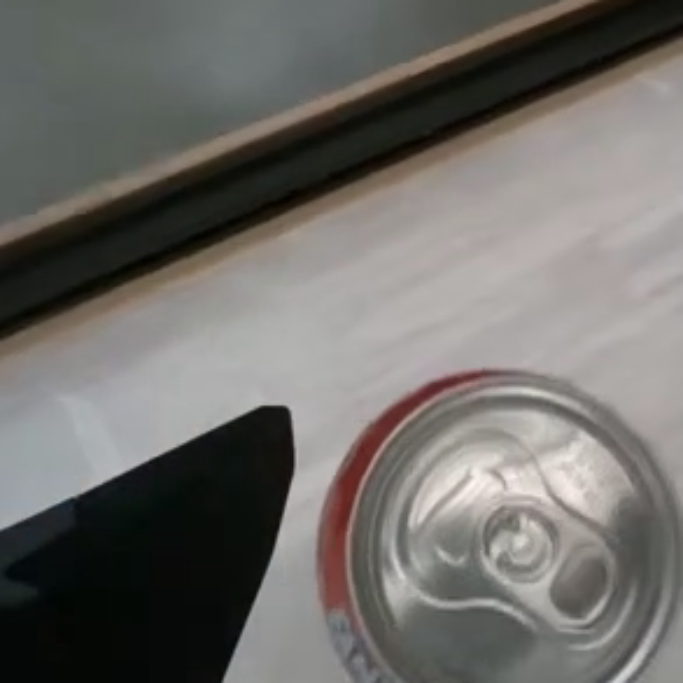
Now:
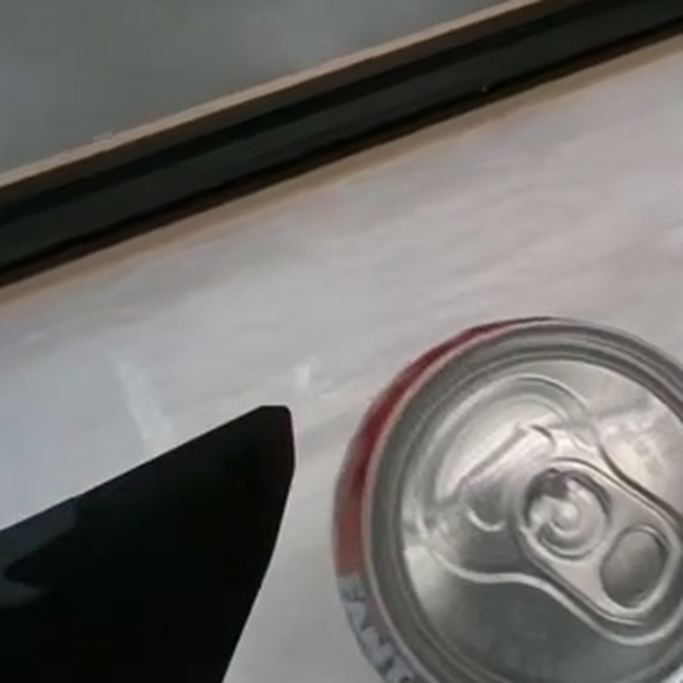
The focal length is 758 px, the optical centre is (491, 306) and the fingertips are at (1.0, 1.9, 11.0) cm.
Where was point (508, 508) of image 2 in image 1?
[471, 543]
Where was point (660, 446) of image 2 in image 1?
[595, 478]
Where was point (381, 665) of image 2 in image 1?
out of view
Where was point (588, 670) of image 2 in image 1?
[547, 675]
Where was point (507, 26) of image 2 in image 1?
[452, 74]
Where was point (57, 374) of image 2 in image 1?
[27, 433]
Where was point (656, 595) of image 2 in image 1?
[600, 607]
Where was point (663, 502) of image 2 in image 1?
[600, 526]
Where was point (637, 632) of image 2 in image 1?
[586, 640]
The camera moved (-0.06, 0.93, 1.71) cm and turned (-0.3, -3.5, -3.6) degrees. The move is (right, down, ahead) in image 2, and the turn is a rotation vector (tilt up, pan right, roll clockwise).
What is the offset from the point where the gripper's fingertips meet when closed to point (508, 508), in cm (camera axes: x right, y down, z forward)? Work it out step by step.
Match in image 1: (471, 543)
Lens distortion: small
With the camera's turn undone = (471, 543) rotated by (0.3, 3.5, 3.6) degrees = (503, 538)
Parallax in y = 538 - 508 = 30 px
Pixels from centre = 538 - 306 = 232 px
Depth = (focal length * move down - pixels from centre * move ahead) / parallax = (758 * 0.93 - 232 * 1.71) / 30 = (704.94 - 396.72) / 30 = 308.22 / 30 = 10.3 cm
Right of the camera = (x - centre x) * depth / focal length = (508 - 491) * 10.3 / 758 = 0.2 cm
Down from the camera = (y - centre y) * depth / focal length = (508 - 306) * 10.3 / 758 = 2.7 cm
Offset = (right, down, depth) - fingertips = (0.2, 2.7, 10.3) - (1.0, 1.9, 11.0) = (-0.8, 0.8, -0.7) cm
Between the fingers? yes
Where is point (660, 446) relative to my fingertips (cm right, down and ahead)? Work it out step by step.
Match in image 1: (595, 478)
Lens distortion: small
With the camera's turn undone = (595, 478) rotated by (0.3, 3.5, 3.6) degrees = (631, 483)
Parallax in y = 483 - 446 = 37 px
Pixels from centre = 483 - 306 = 177 px
Depth = (focal length * move down - pixels from centre * move ahead) / parallax = (758 * 0.93 - 177 * 1.71) / 37 = (704.94 - 302.67) / 37 = 402.27 / 37 = 10.9 cm
Right of the camera = (x - centre x) * depth / focal length = (660 - 491) * 10.9 / 758 = 2.4 cm
Down from the camera = (y - centre y) * depth / focal length = (446 - 306) * 10.9 / 758 = 2.0 cm
Offset = (right, down, depth) - fingertips = (2.4, 2.0, 10.9) - (1.0, 1.9, 11.0) = (1.4, 0.1, -0.1) cm
Between the fingers? yes
